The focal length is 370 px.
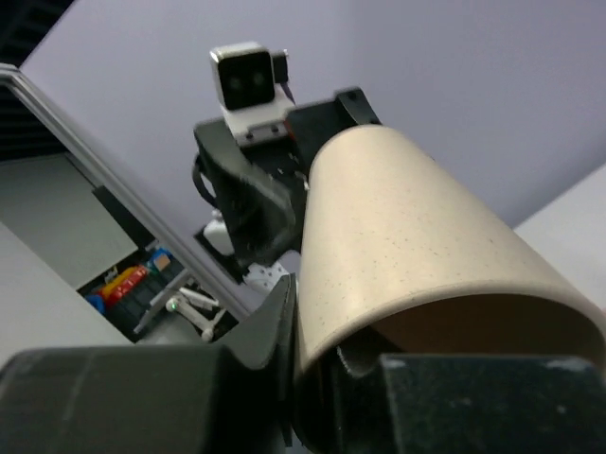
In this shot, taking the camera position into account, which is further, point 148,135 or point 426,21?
point 148,135

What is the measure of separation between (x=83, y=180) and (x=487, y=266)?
439.3cm

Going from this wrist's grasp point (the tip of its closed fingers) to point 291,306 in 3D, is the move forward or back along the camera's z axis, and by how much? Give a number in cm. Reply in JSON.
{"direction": "back", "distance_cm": 3.8}

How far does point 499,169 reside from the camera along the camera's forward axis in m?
0.765

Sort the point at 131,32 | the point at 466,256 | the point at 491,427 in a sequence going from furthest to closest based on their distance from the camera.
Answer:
1. the point at 131,32
2. the point at 466,256
3. the point at 491,427

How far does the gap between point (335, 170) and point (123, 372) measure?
123mm

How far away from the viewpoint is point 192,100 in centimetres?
77.6

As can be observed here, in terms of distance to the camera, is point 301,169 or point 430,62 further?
point 430,62

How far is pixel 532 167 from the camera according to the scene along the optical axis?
758 mm

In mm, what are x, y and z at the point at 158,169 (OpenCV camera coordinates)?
(-340, -142, 831)

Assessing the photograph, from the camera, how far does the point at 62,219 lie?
3271 mm

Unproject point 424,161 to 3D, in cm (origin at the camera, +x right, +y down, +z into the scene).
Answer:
(4.3, -2.7, 13.9)

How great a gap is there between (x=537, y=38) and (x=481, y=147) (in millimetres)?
213

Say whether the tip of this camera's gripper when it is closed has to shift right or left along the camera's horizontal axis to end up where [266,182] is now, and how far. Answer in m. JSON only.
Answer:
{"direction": "left", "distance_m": 0.022}

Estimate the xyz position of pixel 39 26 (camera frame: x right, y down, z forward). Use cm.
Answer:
(-190.2, -145.2, 258.4)

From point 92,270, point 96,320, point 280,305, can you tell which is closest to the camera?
point 280,305

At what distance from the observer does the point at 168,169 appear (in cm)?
82.9

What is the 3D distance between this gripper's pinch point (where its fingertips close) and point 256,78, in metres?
0.182

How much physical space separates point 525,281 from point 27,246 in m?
3.525

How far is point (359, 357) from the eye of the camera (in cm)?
7.4

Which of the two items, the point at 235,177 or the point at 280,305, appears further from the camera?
the point at 235,177

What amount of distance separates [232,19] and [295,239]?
68.7 cm

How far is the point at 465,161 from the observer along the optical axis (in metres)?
0.766

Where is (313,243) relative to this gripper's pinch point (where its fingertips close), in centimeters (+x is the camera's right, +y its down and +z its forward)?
(0.2, -1.5, -3.2)

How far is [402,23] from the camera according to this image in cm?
69.5

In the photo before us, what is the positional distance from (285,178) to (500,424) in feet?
0.792

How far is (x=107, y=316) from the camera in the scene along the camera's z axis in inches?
117.39
